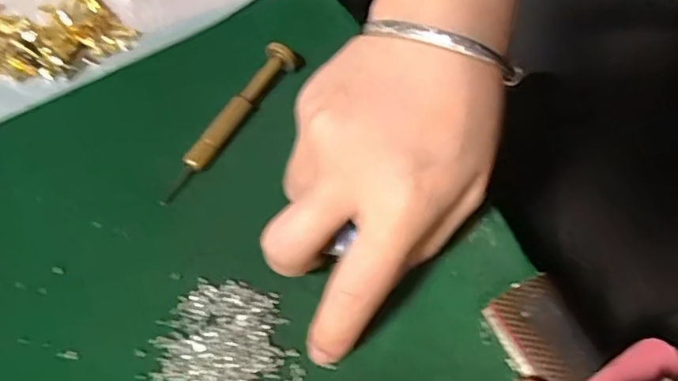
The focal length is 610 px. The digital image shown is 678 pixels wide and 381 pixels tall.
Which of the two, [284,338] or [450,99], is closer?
[450,99]

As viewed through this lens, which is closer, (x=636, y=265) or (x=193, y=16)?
(x=193, y=16)

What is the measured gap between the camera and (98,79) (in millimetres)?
297

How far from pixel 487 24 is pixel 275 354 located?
5.78 inches

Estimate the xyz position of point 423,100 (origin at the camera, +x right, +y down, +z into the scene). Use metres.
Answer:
(0.029, -0.031, 0.209)

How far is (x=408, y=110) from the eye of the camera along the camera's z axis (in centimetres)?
20.8

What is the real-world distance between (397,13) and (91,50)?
166 mm

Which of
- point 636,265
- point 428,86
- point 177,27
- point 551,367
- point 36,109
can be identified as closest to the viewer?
point 428,86

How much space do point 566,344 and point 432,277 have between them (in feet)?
0.19

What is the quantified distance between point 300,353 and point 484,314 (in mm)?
76

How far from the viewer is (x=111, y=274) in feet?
0.82

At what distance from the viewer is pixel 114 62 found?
0.986 ft

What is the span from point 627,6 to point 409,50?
4.965 ft

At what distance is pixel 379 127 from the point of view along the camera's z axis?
20.7 cm

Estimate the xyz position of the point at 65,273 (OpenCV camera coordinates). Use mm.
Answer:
(-112, 34, 249)

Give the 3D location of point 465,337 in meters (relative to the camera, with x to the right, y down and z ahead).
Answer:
(0.051, 0.059, 0.245)

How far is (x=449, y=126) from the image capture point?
21.0 cm

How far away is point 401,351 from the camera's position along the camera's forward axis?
0.24 metres

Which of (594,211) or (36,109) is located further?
(594,211)

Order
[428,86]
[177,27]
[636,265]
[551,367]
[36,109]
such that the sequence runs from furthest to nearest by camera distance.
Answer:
[636,265], [177,27], [36,109], [551,367], [428,86]

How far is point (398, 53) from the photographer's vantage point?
21.5 cm

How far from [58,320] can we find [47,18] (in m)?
0.16

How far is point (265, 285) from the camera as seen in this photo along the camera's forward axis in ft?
0.82
